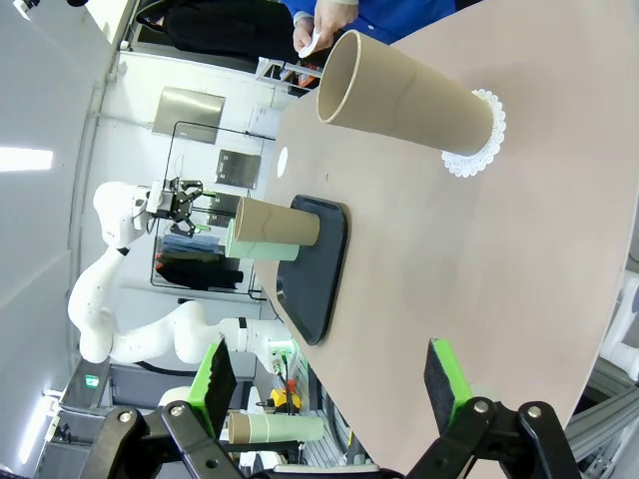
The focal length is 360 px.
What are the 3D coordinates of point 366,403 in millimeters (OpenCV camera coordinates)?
(57, 213, 465)

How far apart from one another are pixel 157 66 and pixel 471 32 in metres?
4.479

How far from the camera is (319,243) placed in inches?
27.54

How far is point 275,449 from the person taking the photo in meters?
0.815

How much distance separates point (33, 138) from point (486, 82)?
3.160m

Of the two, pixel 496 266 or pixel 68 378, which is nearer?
pixel 496 266

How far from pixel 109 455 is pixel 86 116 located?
4.258 meters

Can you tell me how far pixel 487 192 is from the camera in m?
0.319

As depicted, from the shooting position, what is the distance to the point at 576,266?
0.221m

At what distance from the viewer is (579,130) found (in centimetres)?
22.3

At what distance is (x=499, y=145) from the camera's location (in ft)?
1.006

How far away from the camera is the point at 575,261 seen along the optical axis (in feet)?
0.729

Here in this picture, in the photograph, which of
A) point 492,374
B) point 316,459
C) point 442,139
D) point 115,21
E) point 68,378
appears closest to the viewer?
point 492,374

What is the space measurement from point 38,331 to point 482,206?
3.798m

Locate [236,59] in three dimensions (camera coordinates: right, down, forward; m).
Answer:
(-1.132, -2.398, 4.055)

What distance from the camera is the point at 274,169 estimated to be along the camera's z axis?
1.212 meters

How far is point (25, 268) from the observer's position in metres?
2.325

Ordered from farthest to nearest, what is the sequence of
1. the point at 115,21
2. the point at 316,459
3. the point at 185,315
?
the point at 115,21 > the point at 185,315 > the point at 316,459

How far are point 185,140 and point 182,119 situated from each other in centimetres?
26.4

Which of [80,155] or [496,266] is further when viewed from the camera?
[80,155]

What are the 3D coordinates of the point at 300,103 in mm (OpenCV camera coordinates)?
(-76, -434, 1017)

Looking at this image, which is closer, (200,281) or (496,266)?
(496,266)

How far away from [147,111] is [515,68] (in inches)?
174.05
